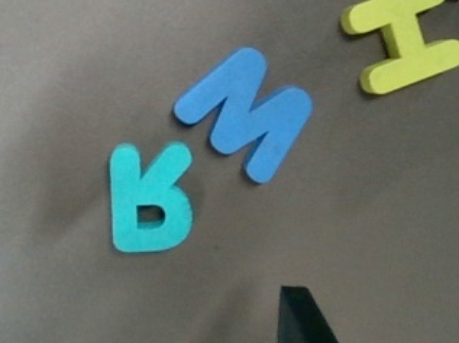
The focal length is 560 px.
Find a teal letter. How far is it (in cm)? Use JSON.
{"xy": [133, 190], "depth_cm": 17.6}
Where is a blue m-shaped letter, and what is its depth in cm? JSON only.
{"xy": [271, 123], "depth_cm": 17.5}
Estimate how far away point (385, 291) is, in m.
0.19
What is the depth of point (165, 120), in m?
0.18
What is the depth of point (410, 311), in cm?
19.2
